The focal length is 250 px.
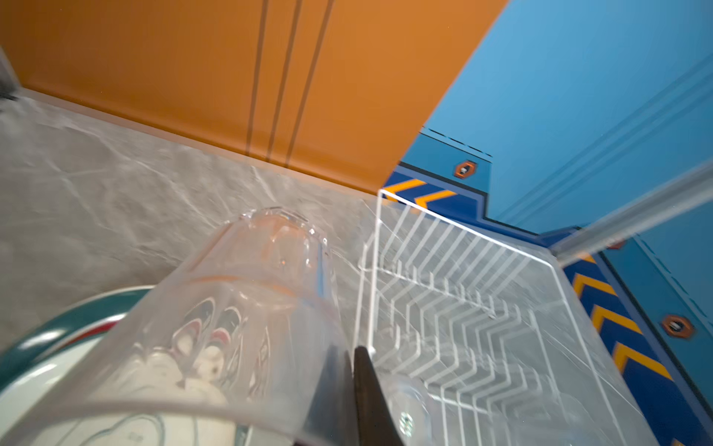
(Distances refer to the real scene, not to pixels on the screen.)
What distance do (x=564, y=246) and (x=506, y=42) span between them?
2.027 ft

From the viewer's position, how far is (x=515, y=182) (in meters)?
0.537

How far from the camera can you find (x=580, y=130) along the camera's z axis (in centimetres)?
44.4

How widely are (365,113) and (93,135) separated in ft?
1.299

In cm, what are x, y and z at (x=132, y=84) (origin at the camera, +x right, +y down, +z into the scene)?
(-32.0, -18.7, 37.1)

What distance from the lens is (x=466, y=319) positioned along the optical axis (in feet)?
1.435

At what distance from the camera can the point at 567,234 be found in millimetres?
689

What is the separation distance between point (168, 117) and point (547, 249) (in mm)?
962

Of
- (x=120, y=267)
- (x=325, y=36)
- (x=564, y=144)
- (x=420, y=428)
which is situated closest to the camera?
(x=420, y=428)

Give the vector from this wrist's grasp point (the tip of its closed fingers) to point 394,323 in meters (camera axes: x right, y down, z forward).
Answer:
(0.072, 0.097, 0.283)

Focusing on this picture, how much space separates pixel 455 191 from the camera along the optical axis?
21.84 inches

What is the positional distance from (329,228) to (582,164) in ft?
1.717

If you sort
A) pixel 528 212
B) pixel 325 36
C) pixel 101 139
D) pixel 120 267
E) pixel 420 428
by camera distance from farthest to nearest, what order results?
1. pixel 528 212
2. pixel 101 139
3. pixel 325 36
4. pixel 120 267
5. pixel 420 428

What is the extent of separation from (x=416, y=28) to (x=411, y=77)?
0.189 ft

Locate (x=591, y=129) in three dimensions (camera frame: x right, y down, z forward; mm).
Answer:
(434, -148, 442)

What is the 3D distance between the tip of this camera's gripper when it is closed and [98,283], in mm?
313

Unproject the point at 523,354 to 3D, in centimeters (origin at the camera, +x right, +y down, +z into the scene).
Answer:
(31.6, 22.7, 44.7)

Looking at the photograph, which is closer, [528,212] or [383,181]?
[383,181]

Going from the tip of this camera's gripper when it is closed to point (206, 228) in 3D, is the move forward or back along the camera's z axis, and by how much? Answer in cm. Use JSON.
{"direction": "forward", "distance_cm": 24.9}

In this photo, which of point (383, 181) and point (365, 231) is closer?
point (365, 231)

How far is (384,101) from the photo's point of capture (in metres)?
0.399

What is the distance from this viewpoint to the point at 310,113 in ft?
1.349

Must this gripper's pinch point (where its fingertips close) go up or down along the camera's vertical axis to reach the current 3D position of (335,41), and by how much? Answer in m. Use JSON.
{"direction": "up", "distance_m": 0.273}

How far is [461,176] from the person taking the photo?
520 mm

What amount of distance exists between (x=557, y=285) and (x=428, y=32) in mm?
621

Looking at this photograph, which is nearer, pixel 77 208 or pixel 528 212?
pixel 77 208

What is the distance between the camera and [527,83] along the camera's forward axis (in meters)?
0.380
